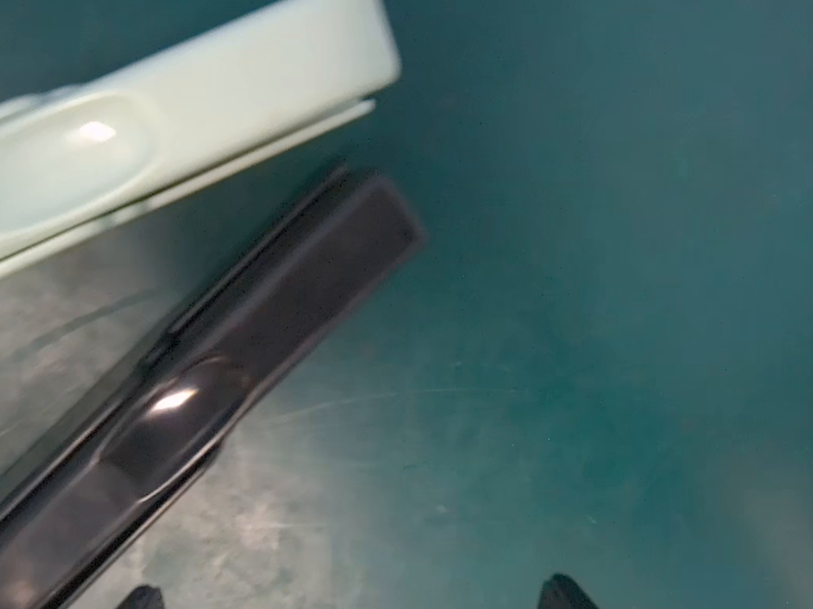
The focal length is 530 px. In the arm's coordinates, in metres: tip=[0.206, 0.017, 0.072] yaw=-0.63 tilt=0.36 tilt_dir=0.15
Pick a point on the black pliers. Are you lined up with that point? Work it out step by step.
Black pliers: at (174, 415)
Going straight down, the gripper lands at: (295, 414)
Error right in the image ≈ -0.031 m
Error up in the image ≈ 0.018 m
Image right, in the arm's axes = (cos(yaw), sin(yaw)) = (cos(-0.63), sin(-0.63)) = (0.808, -0.589)
Image up, in the arm's axes = (-sin(yaw), cos(yaw)) = (0.589, 0.808)
Move = error right × image right + error up × image up = -0.031 × (0.808, -0.589) + 0.018 × (0.589, 0.808) = (-0.014, 0.033) m
New position = tip + move = (0.206, 0.017) + (-0.014, 0.033) = (0.192, 0.050) m
Distance to move = √((-0.014)² + 0.033²) = 0.036 m
Lined up (within 0.02 m)? 0.036 ≥ 0.02, so no
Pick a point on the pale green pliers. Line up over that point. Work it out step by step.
Pale green pliers: at (12, 178)
Going straight down, the gripper lands at: (295, 414)
Error right in the image ≈ -0.055 m
Error up in the image ≈ 0.065 m
Image right, in the arm's axes = (cos(yaw), sin(yaw)) = (cos(-0.63), sin(-0.63)) = (0.808, -0.589)
Image up, in the arm's axes = (-sin(yaw), cos(yaw)) = (0.589, 0.808)
Move = error right × image right + error up × image up = -0.055 × (0.808, -0.589) + 0.065 × (0.589, 0.808) = (-0.006, 0.085) m
New position = tip + move = (0.206, 0.017) + (-0.006, 0.085) = (0.200, 0.102) m
Distance to move = √((-0.006)² + 0.085²) = 0.085 m
Lined up already (within 0.02 m)? 0.085 ≥ 0.02, so no
